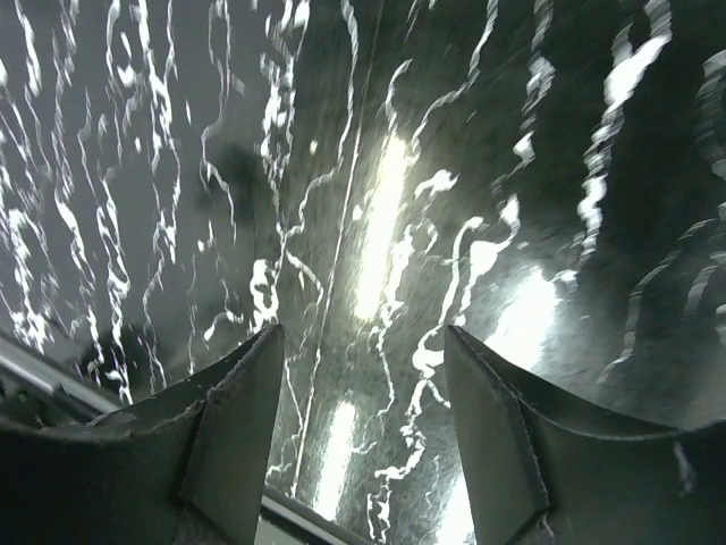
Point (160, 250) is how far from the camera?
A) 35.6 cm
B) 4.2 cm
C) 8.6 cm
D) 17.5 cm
A)
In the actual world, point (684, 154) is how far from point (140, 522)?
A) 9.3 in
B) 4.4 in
A)
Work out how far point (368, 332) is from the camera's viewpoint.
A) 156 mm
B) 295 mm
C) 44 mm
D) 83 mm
B)
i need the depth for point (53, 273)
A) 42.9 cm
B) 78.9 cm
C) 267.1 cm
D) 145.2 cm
A)
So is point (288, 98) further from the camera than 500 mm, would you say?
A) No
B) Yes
A)
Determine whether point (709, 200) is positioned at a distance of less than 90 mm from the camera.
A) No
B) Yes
A)
